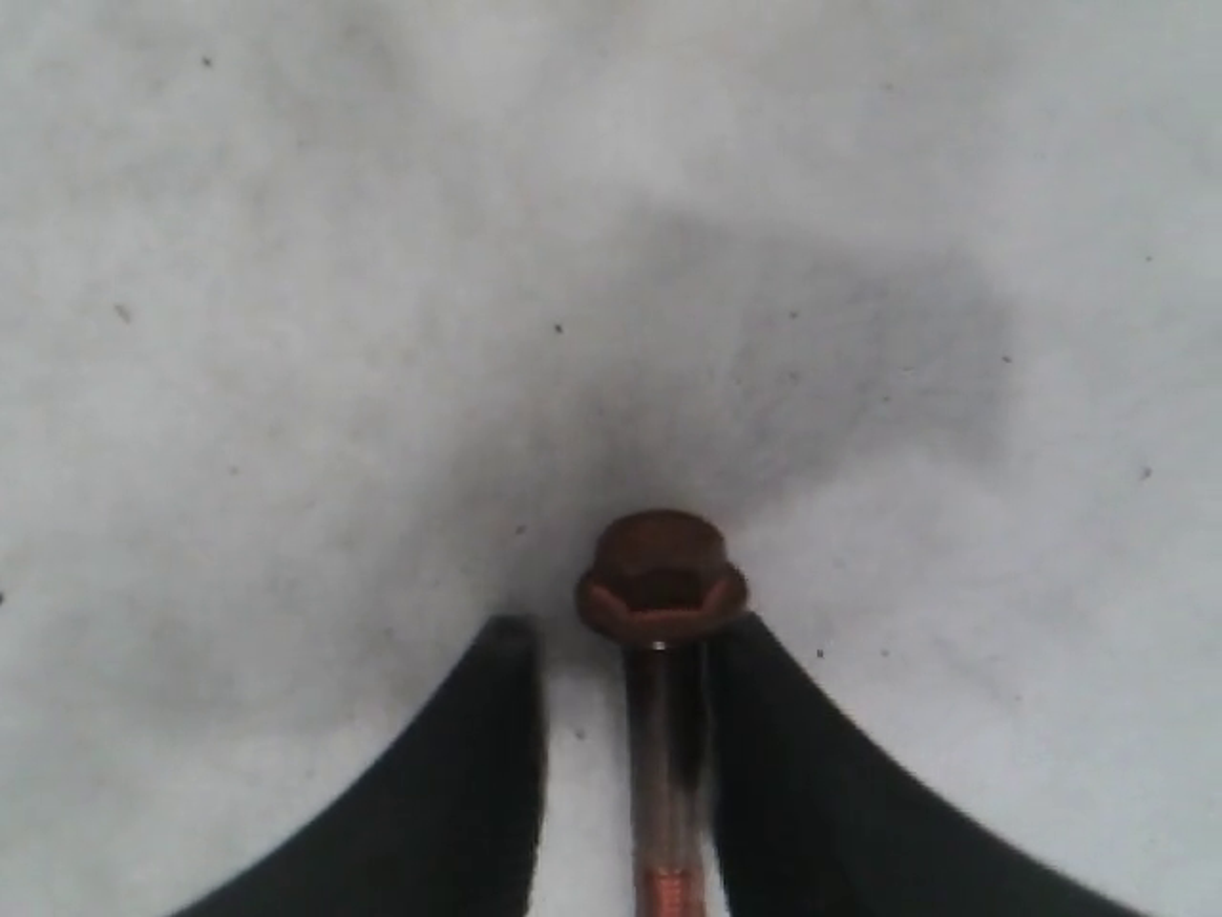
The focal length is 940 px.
- Looking at the picture, what's the actual width of the copper hex-head bolt seen at (x=659, y=587)? In centimeters, please. No need to be exact. Return JSON.
- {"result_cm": 2}
